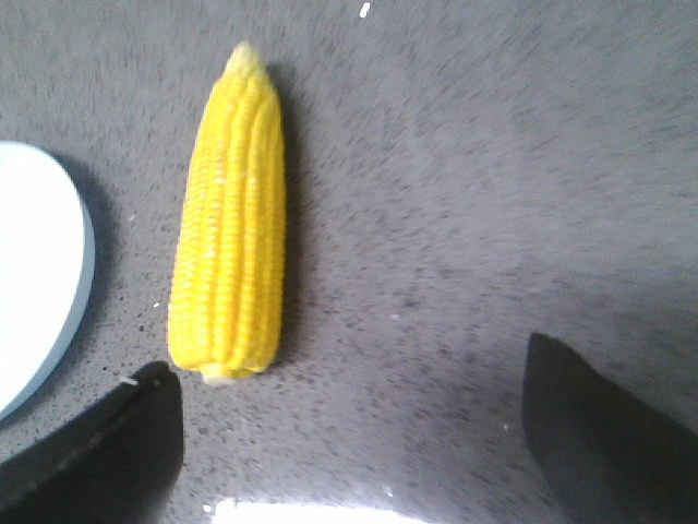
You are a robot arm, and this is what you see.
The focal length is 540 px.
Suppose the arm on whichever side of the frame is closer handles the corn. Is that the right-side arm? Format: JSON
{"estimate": "no"}
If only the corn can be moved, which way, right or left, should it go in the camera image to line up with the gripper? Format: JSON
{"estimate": "right"}
